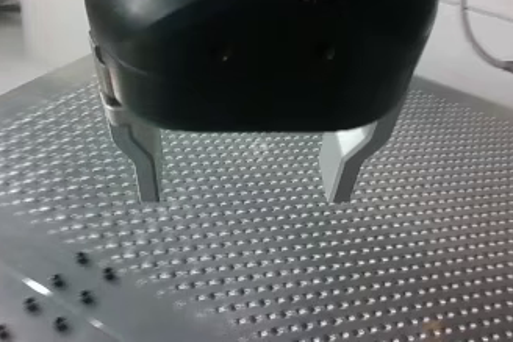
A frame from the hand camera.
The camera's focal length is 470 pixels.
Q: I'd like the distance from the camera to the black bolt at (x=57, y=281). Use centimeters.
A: 40.1
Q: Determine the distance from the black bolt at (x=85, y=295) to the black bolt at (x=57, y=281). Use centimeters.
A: 2.7
